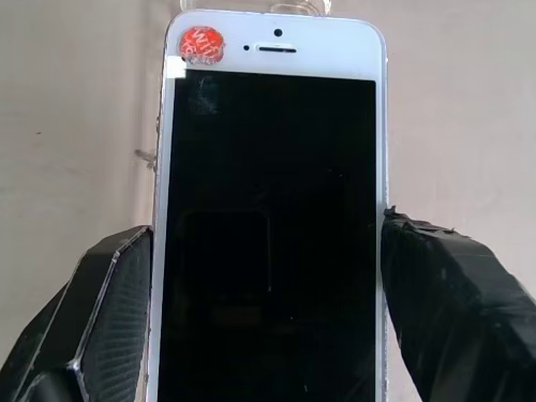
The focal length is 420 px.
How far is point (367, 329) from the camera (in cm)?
9.5
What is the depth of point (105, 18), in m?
0.149
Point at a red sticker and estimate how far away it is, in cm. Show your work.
Position in the image: (201, 45)
Edge pixels: (179, 45), (224, 45)
Apparent span = 224 − 179 = 45 px
Actual span ≈ 1.1 cm
Distance from the camera = focal length × actual span ÷ apparent span = 420 × 1.1 ÷ 45 = 10.3 cm
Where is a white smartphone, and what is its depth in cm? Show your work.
Position in the image: (265, 358)
Edge pixels: (154, 233), (380, 239)
Apparent span = √((380 − 154)² + (239 − 233)²) = 226 px
Actual span ≈ 5.2 cm
Distance from the camera = focal length × actual span ÷ apparent span = 420 × 5.2 ÷ 226 = 9.7 cm
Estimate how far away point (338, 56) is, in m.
0.109
